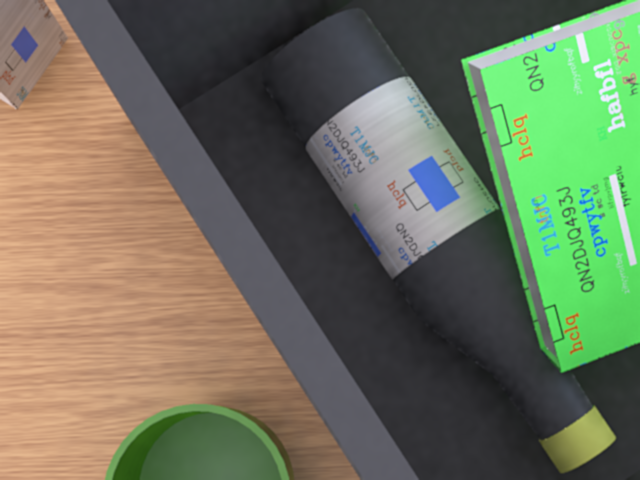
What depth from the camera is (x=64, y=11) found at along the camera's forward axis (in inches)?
14.70

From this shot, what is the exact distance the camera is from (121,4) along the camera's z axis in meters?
0.44

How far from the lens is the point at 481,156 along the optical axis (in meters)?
0.59

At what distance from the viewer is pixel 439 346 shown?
574 mm

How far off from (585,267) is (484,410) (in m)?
0.11

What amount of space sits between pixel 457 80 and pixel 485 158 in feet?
0.14

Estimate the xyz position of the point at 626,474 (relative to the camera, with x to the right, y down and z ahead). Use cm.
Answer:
(14.8, 11.3, 56.5)

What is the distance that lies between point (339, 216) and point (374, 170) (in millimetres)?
60

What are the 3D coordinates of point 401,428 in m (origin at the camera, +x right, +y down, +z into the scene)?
(0.039, 0.091, 0.568)

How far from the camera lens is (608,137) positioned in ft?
1.56

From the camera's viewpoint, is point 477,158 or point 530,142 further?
point 477,158

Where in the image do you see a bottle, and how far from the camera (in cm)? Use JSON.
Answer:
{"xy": [426, 218], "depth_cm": 52.3}

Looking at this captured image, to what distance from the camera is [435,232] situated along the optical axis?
0.52m

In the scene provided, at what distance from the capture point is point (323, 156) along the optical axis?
0.54 meters

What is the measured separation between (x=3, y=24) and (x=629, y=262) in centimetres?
29.3

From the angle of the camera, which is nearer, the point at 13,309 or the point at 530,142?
the point at 530,142

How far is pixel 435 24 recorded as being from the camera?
23.59 inches
